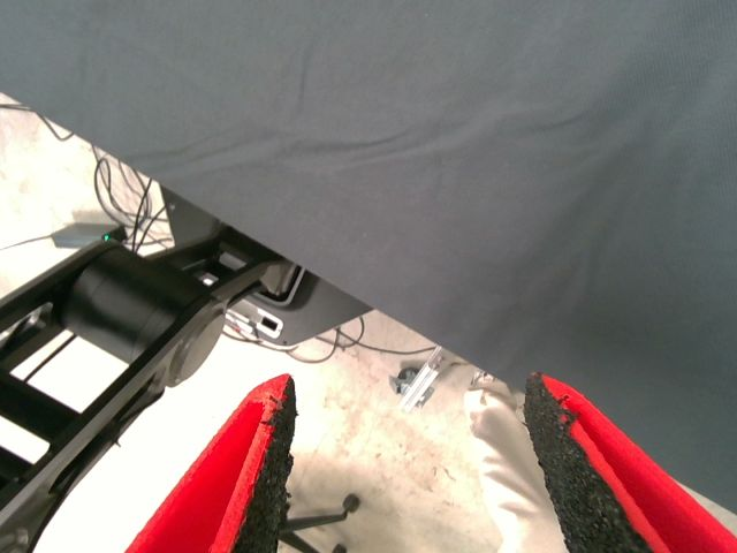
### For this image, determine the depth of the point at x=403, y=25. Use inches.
7.3 in.

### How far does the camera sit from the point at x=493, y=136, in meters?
0.197 m.

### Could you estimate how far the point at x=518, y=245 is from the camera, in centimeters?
21.9 cm.

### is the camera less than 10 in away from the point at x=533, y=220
Yes.

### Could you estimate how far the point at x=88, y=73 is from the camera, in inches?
9.2 in.

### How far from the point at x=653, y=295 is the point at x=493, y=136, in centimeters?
11.0 cm.

